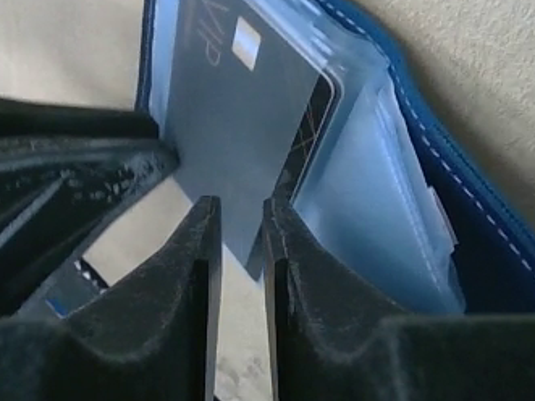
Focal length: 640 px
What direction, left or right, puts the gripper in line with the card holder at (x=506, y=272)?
Right.
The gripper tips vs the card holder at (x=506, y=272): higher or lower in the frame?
Higher.
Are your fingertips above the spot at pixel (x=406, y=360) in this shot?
Yes.
